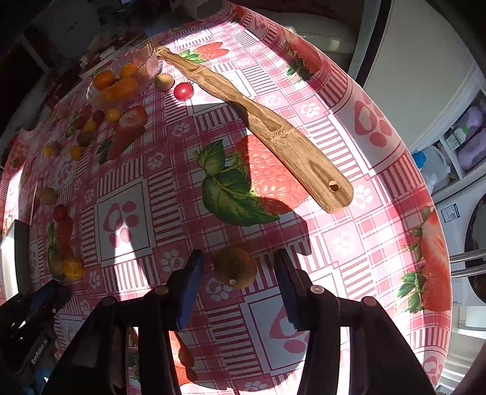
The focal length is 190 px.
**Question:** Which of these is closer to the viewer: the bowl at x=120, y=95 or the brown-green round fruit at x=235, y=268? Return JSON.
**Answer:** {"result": "brown-green round fruit"}

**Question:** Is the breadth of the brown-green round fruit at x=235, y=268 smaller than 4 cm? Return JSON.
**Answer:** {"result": true}

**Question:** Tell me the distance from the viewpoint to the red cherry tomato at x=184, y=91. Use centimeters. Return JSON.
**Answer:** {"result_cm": 17}

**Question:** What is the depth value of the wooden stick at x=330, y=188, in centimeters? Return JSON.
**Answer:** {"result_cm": 13}

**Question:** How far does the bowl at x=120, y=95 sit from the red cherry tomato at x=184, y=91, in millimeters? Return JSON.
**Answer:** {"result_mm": 100}

